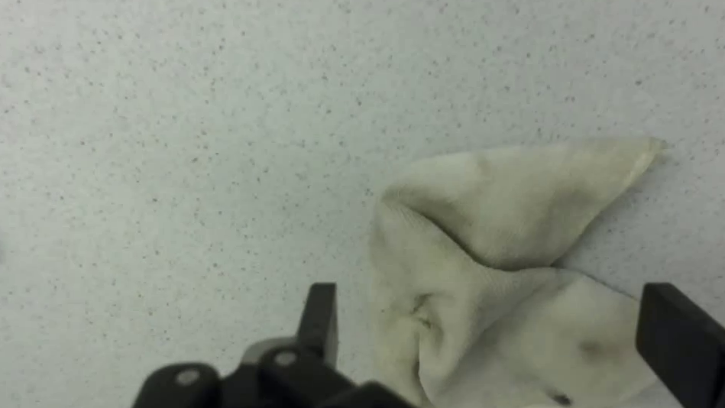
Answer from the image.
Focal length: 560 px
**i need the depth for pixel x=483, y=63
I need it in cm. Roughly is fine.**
approximately 29 cm

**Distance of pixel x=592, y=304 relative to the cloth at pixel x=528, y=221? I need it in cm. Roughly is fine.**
approximately 7 cm

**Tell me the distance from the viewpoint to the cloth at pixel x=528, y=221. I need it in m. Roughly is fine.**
approximately 0.32 m

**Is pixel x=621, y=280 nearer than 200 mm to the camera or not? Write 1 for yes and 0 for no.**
0

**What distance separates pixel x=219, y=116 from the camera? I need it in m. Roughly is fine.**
approximately 0.31 m

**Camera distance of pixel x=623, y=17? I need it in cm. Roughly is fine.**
approximately 27 cm

